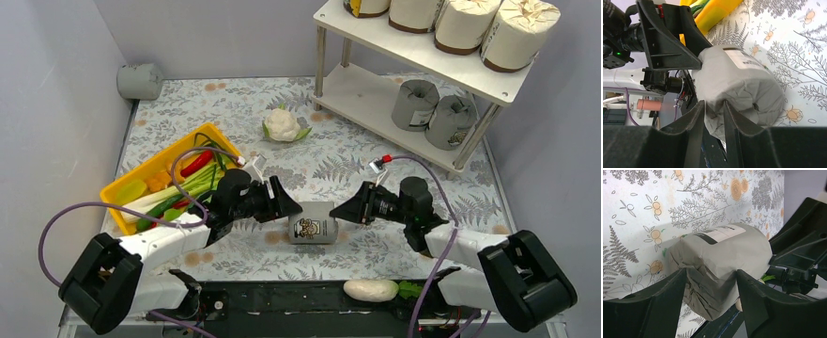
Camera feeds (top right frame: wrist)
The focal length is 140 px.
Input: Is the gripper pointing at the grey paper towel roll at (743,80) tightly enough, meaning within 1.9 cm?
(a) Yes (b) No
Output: (b) No
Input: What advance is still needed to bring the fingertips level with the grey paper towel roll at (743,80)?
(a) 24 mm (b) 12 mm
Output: (b) 12 mm
